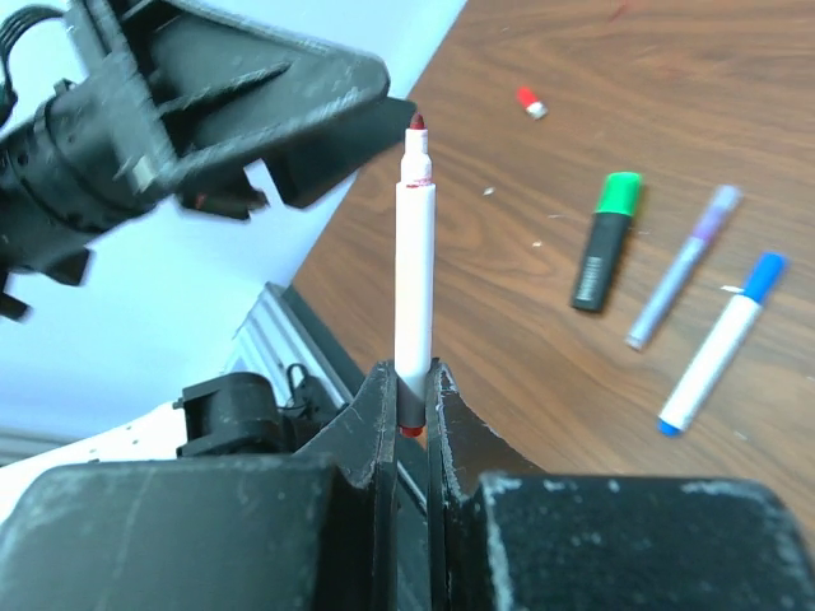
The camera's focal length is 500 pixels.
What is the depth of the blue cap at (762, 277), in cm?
29.0
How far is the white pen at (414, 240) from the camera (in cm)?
12.3
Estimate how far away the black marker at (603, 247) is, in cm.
36.5
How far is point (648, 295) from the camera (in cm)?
33.8
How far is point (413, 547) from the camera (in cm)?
39.5
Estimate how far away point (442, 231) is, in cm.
49.8
